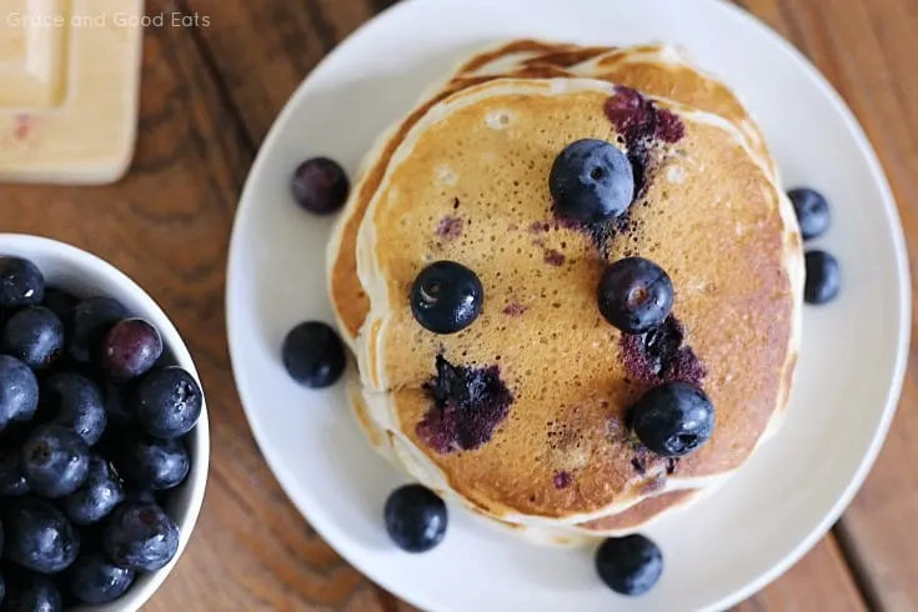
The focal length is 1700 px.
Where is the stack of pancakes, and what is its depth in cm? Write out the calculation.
Pixel: (553, 284)
Opposite edges: (520, 531), (621, 48)
Size in the image = sqrt((621 - 520)^2 + (531 - 48)^2) = 493 px
True size ≈ 10.6 cm
Depth = focal length * true size / size in the image = 1700 * 10.6 / 493 = 36.6 cm
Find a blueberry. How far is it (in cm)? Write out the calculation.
Pixel: (673, 419)
Opposite edges: (631, 422), (713, 415)
Size in the image = sqrt((713 - 631)^2 + (422 - 415)^2) = 82 px
True size ≈ 1.7 cm
Depth = focal length * true size / size in the image = 1700 * 1.7 / 82 = 35.2 cm
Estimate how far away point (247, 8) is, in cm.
40.3
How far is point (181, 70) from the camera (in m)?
0.401
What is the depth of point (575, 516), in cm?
36.6
